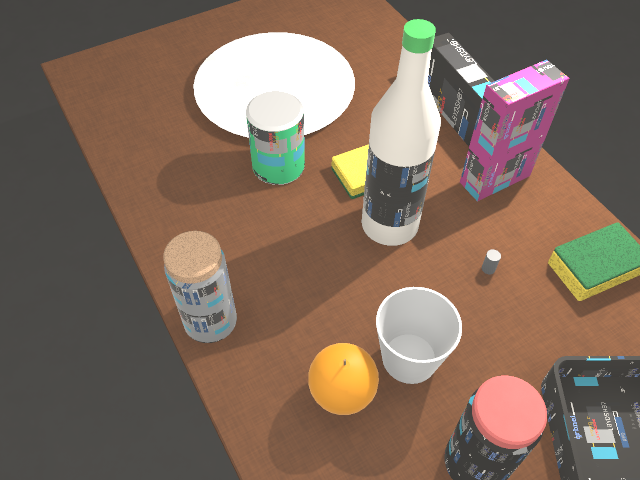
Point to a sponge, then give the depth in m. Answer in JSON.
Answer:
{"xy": [597, 261], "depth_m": 0.775}

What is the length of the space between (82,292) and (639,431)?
1301mm

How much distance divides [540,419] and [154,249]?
509 mm

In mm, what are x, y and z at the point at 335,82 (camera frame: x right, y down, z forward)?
(24, -245, 999)

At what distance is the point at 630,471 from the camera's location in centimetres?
65.9

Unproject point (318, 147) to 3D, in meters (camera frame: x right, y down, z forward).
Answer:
(-0.002, -0.134, 0.931)

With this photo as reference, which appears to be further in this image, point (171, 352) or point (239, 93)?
point (171, 352)

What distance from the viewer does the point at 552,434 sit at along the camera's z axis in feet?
2.230

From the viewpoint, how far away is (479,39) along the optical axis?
2.188 metres

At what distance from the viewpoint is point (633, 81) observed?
2064mm

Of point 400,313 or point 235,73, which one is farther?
point 235,73

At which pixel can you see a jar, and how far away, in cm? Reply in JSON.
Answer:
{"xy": [200, 285], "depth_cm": 64.4}

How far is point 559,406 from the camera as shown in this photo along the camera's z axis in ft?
2.167

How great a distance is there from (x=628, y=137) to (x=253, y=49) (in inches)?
53.11

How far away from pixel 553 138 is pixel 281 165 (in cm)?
131.2

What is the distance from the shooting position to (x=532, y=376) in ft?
2.372

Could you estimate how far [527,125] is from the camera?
0.790m

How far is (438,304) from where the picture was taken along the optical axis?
696 mm
